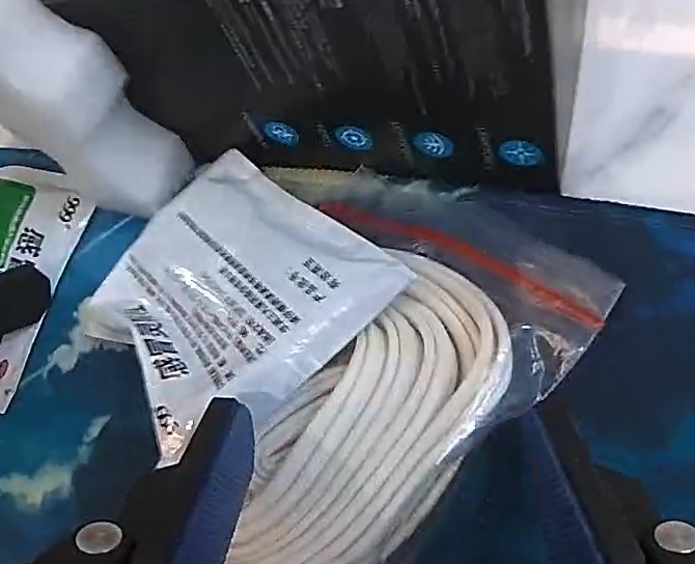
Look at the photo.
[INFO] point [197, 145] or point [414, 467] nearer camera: point [414, 467]
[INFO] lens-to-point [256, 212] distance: 167 millimetres
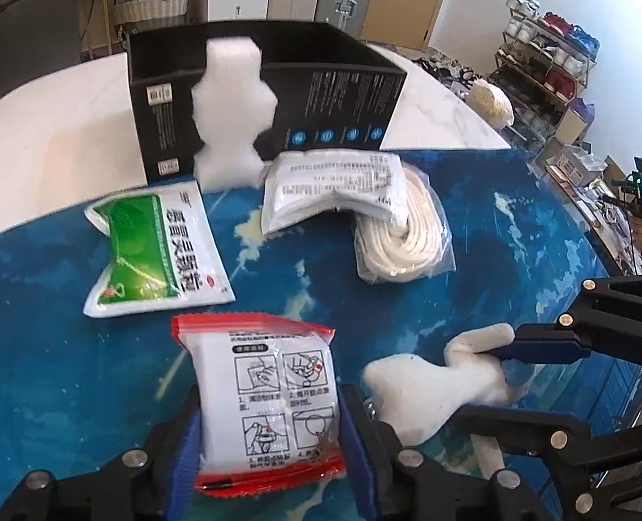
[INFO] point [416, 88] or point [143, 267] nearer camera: point [143, 267]
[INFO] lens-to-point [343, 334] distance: 152 millimetres
